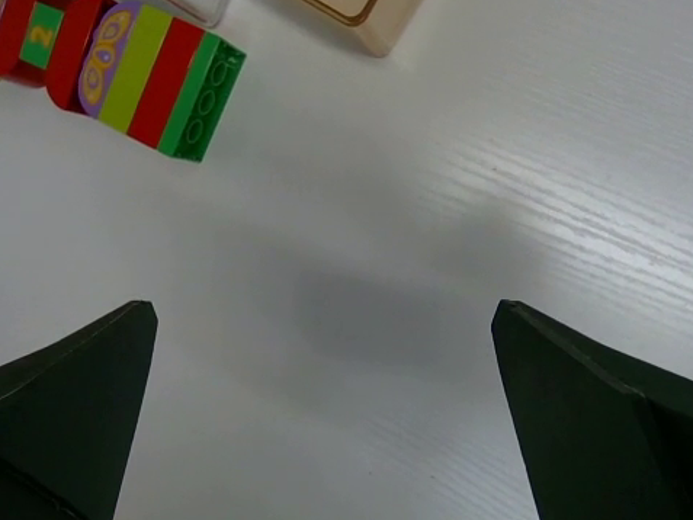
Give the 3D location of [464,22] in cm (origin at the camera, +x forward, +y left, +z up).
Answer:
(26.8, -5.6, 11.4)

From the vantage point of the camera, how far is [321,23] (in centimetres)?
28.5

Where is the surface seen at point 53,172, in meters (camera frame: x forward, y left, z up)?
(0.330, 0.173, 0.052)

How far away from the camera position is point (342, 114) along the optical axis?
286mm

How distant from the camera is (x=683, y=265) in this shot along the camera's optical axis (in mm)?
253

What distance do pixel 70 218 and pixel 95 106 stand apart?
0.08 m

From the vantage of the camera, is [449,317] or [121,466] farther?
[449,317]

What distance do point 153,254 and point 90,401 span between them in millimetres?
217

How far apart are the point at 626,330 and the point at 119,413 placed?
0.730 feet

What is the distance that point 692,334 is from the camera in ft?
0.84

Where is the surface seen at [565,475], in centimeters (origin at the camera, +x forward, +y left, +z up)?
(11.0, -4.1, -4.0)

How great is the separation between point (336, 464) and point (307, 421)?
0.085 feet

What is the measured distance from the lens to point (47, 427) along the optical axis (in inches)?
3.65

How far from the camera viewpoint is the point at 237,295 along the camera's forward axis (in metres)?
0.31

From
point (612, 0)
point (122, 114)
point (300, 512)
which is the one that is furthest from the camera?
point (300, 512)

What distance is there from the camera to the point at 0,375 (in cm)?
9.5

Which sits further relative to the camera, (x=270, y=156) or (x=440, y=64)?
(x=270, y=156)

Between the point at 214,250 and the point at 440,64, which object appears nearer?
the point at 440,64

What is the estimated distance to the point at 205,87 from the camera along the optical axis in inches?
11.09

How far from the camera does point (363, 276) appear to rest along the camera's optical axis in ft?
0.95

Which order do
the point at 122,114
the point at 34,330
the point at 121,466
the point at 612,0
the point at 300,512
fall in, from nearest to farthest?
the point at 121,466
the point at 612,0
the point at 122,114
the point at 300,512
the point at 34,330

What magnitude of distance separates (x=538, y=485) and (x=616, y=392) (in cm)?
4.4
